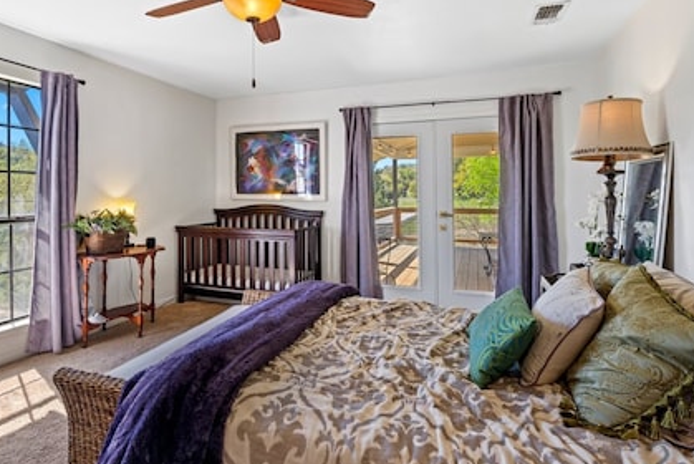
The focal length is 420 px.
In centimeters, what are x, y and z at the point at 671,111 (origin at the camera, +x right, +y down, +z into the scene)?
(172, -65, 242)

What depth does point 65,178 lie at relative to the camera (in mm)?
3080

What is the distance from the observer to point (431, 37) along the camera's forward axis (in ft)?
10.7

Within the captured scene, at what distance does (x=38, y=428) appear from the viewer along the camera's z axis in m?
2.08

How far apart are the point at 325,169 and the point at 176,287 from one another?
7.04 ft

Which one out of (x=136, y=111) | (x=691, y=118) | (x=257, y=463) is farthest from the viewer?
(x=136, y=111)

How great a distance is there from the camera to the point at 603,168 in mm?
2710

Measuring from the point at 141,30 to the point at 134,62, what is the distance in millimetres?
827

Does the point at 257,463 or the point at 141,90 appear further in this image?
the point at 141,90

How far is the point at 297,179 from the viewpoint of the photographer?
4873 millimetres

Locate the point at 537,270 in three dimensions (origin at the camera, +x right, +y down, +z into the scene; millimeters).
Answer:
(1741, 352, 4125)

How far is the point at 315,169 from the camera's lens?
4813mm

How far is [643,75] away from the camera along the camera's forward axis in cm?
281

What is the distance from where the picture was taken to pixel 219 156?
515 cm

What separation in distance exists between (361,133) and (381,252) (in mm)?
1316

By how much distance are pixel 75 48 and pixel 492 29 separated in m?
3.30

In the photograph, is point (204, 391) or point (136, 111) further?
point (136, 111)

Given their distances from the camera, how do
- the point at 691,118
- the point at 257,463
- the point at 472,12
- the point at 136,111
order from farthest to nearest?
the point at 136,111 > the point at 472,12 > the point at 691,118 > the point at 257,463

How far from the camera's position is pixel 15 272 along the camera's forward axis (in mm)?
3009

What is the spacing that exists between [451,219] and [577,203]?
1.11m

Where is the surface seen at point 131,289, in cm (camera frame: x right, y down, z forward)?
(-213, 56, 396)

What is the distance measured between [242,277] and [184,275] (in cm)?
75

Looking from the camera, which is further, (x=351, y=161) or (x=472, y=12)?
(x=351, y=161)
